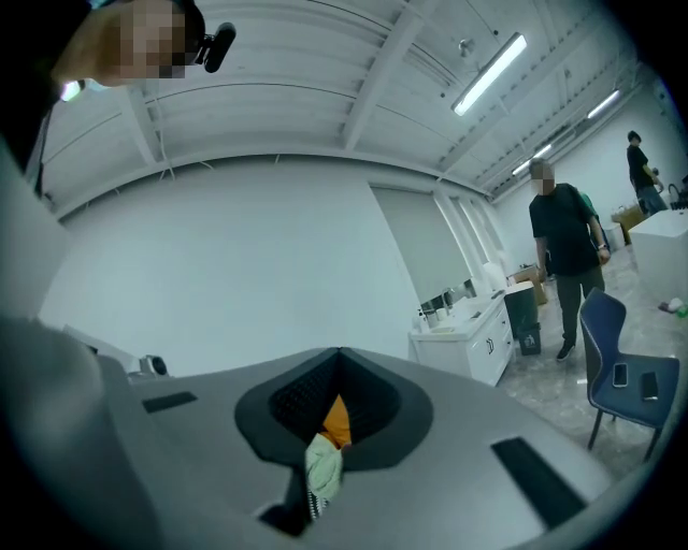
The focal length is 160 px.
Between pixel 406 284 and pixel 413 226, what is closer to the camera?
pixel 406 284

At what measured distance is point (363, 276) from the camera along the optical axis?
130.0cm

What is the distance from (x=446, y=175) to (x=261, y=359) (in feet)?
11.876

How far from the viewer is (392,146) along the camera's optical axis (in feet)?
5.955

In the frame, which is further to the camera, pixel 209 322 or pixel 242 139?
pixel 242 139

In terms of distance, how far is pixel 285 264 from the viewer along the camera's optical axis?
3.673 feet

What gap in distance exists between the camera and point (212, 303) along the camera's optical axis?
87.1cm

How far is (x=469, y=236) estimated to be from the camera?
88.31 inches

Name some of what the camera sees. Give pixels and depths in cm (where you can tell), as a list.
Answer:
- white cabinet [472, 332]: 83.1 cm
- blue chair [630, 382]

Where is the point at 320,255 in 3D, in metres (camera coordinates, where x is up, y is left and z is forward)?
(0.119, 0.163, 1.236)

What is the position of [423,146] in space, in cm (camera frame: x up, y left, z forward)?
(181.6, -118.3, 187.9)

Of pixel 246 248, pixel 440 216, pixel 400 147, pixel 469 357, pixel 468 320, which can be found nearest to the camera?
pixel 469 357

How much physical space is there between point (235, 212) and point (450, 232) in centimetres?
294.8

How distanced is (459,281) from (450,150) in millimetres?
2159

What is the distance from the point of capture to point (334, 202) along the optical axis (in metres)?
1.471

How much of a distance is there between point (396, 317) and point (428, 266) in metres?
0.951

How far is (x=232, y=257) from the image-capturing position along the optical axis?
1008 mm

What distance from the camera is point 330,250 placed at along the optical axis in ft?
4.191
